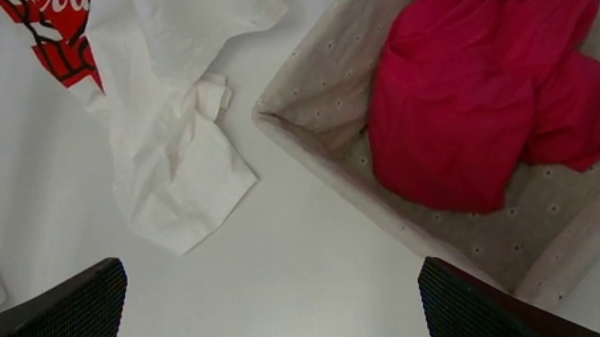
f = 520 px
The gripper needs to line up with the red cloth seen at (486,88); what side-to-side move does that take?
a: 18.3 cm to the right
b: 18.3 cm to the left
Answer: a
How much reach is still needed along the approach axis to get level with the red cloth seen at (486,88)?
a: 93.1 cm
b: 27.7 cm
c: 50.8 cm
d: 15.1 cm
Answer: b
